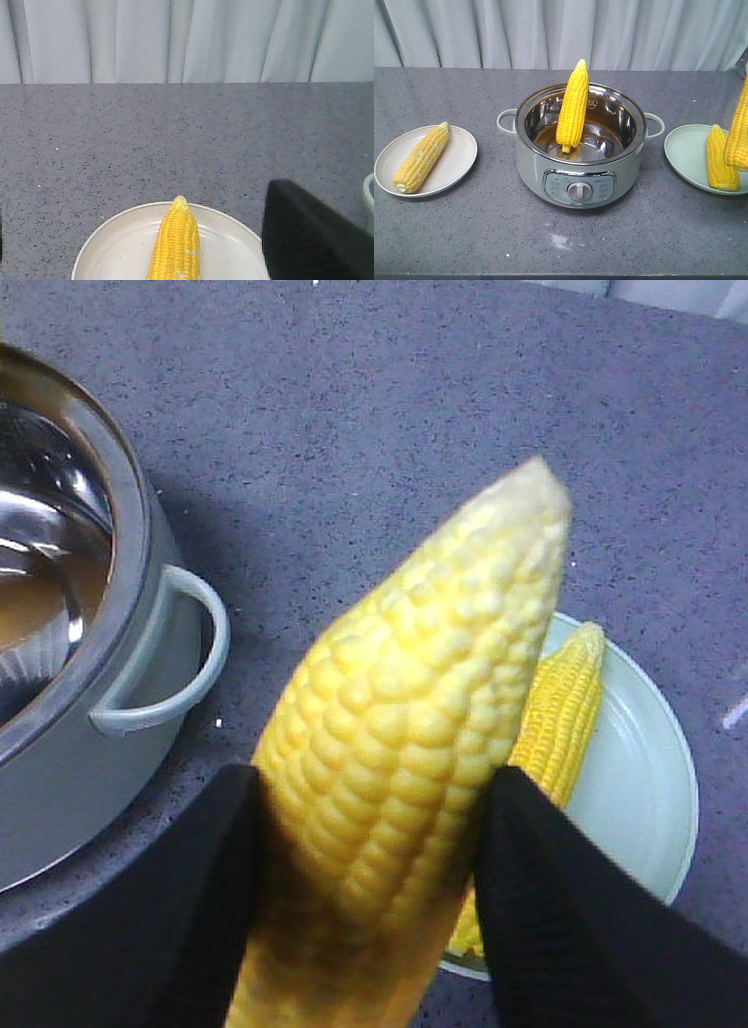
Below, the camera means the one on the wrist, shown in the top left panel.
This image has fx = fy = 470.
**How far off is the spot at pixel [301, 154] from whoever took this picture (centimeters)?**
64.7 cm

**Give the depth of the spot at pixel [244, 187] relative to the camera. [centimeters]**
58.3 cm

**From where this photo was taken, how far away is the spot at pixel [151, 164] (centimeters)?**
61.0 cm

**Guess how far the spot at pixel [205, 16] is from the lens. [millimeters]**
728 mm

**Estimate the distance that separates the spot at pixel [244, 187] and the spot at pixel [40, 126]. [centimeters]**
29.9 cm

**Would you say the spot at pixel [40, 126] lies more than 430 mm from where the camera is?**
yes

